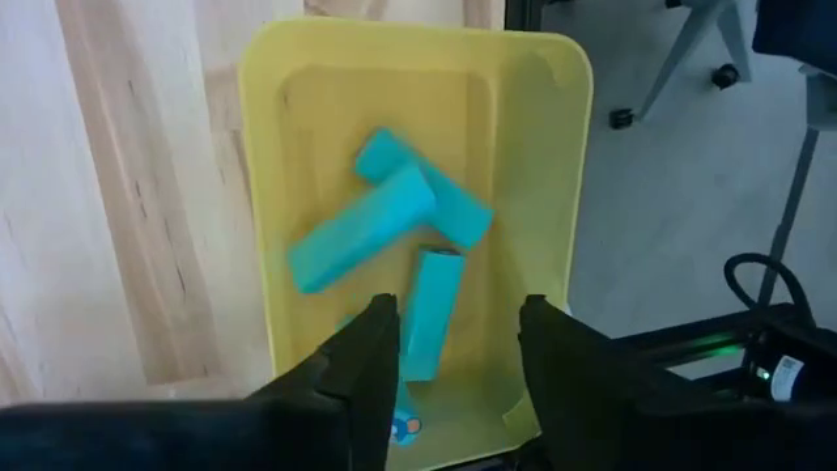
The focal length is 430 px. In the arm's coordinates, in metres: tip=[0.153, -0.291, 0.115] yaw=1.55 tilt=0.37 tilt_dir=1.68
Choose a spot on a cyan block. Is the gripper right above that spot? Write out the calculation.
Cyan block: pixel (394, 208)
Where the gripper would land: (374, 227)
Offset right in the picture: about 0.009 m
Offset up in the picture: about 0.008 m
Picture right, in the arm's axes = (cos(yaw), sin(yaw)) = (cos(1.55), sin(1.55)) = (0.021, 1.000)
Picture up, in the arm's axes = (-sin(yaw), cos(yaw)) = (-1.000, 0.021)
Move = offset right * picture right + offset up * picture up = 0.009 * (0.021, 1.000) + 0.008 * (-1.000, 0.021) = (-0.008, 0.009) m
Target = tip + move = (0.153, -0.291) + (-0.008, 0.009) = (0.145, -0.282) m
Length of the move = sqrt((-0.008)^2 + 0.009^2) = 0.012 m
Lined up (within 0.02 m)? 0.012 < 0.02, so yes
